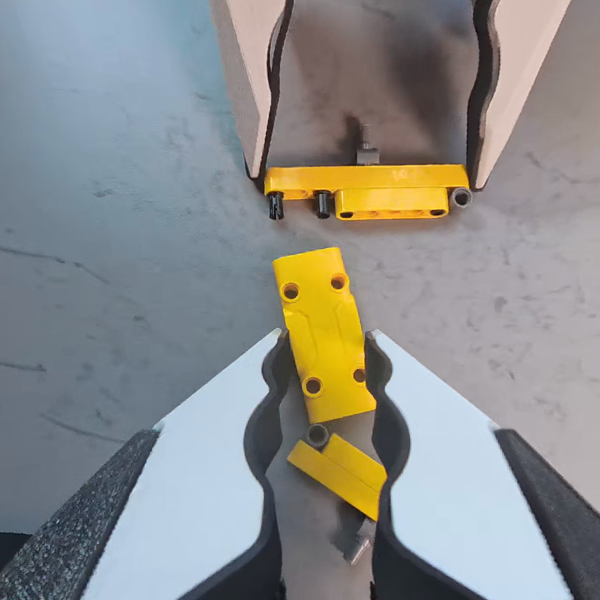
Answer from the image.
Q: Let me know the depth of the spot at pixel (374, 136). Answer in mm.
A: The camera is 179 millimetres from the spot at pixel (374, 136).
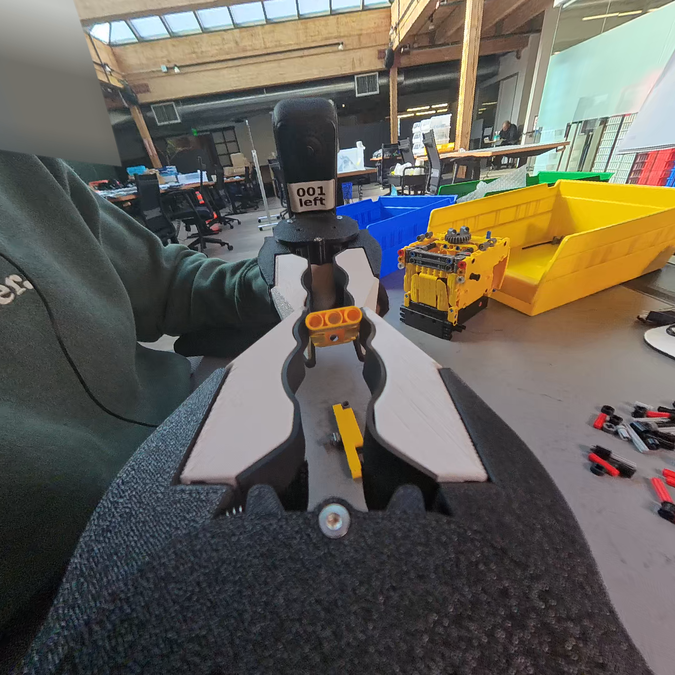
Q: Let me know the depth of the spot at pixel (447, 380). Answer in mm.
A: The camera is 89 millimetres from the spot at pixel (447, 380).
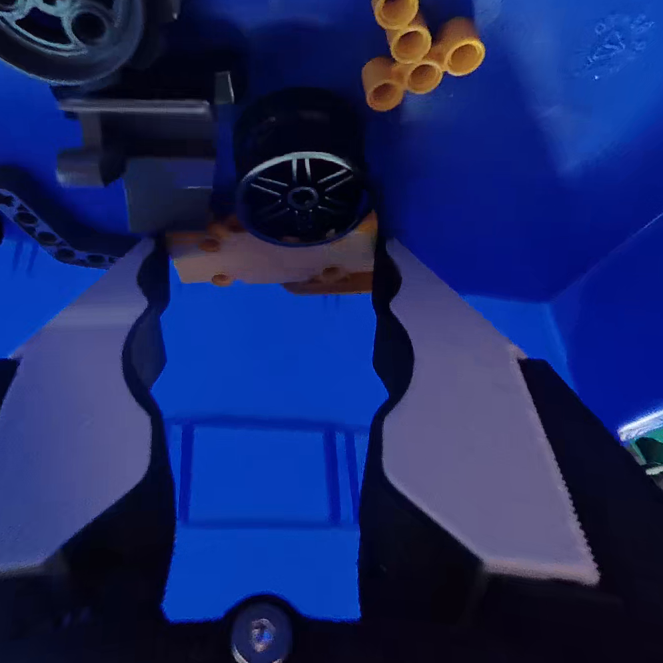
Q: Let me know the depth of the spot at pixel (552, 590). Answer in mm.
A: The camera is 66 millimetres from the spot at pixel (552, 590).
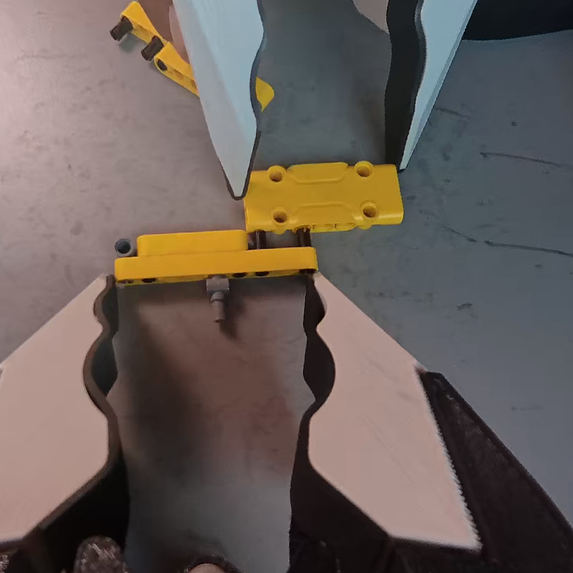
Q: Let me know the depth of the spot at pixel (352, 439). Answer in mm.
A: The camera is 78 millimetres from the spot at pixel (352, 439).
